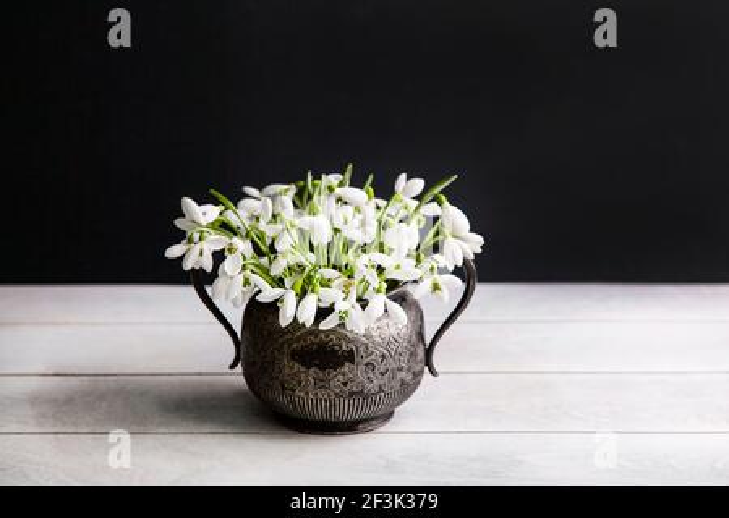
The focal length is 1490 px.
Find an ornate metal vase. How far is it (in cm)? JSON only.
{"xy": [334, 365], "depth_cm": 86.4}
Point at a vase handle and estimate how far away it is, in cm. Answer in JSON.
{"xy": [454, 313], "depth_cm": 89.6}
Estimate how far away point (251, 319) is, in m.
0.88
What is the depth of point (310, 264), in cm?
86.6
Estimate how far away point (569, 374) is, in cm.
100.8
